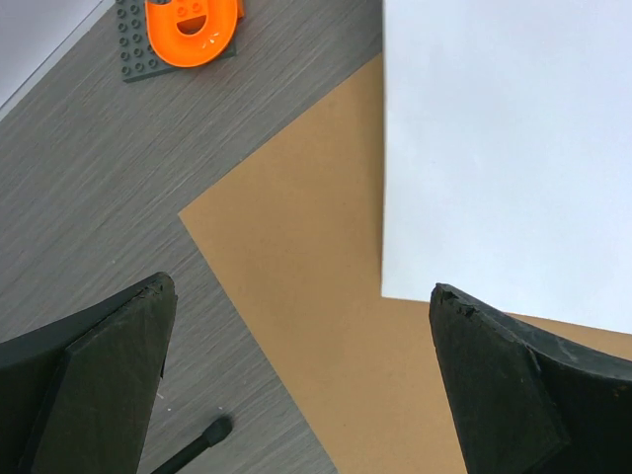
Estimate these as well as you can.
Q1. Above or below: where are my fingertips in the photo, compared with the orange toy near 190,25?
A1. In the photo, the fingertips are below the orange toy near 190,25.

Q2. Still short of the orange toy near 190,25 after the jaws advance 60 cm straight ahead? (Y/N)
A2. N.

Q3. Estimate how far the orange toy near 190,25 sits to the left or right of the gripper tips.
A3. The off-center distance of the orange toy near 190,25 from the gripper centerline is 11.4 cm left.

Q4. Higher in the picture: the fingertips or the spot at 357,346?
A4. The fingertips are higher in the picture.

